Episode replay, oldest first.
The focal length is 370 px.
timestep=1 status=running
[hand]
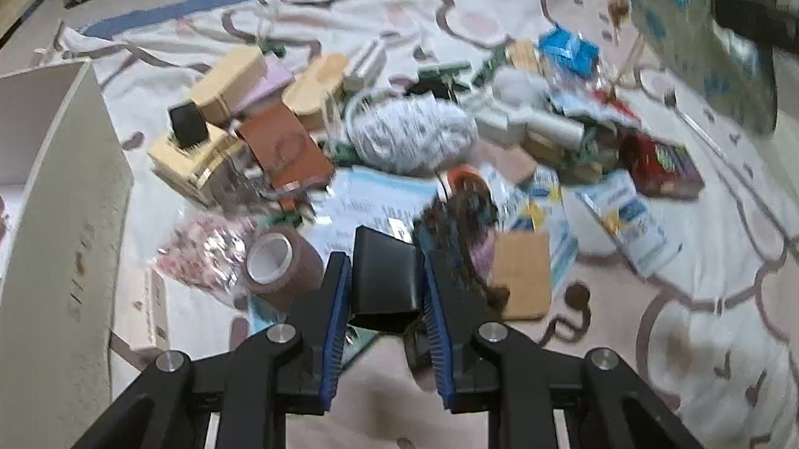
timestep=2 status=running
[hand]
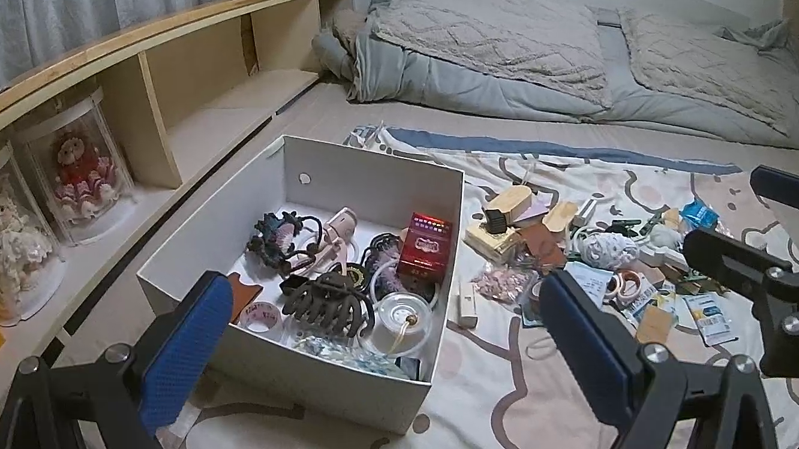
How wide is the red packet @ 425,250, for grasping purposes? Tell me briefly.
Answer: Width-wise, the red packet @ 425,250 comes in at 58 millimeters.
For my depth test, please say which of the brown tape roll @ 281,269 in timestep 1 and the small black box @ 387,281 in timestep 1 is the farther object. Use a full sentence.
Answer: Of the brown tape roll @ 281,269 in timestep 1 and the small black box @ 387,281 in timestep 1, the one sitting further away is the brown tape roll.
